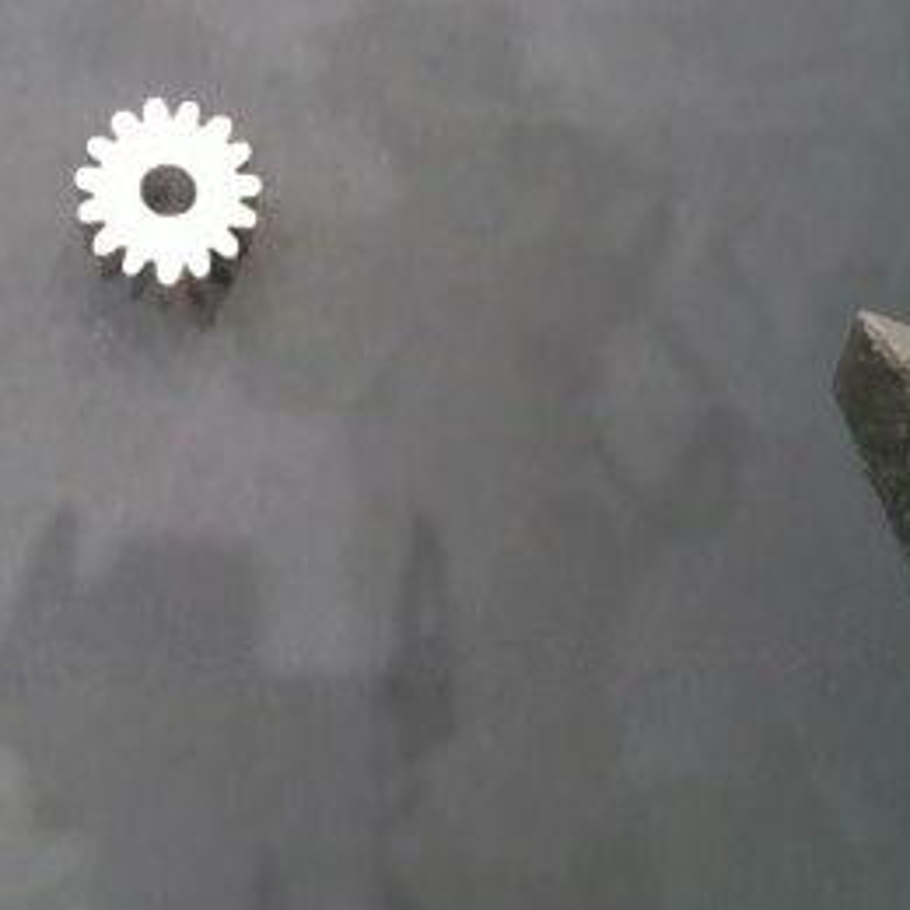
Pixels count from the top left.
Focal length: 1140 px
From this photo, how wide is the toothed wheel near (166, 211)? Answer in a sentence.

The span of the toothed wheel near (166, 211) from edge to edge is 4.7 centimetres.

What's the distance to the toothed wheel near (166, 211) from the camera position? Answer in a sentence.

Measured from the camera, the toothed wheel near (166, 211) is 32.2 centimetres away.

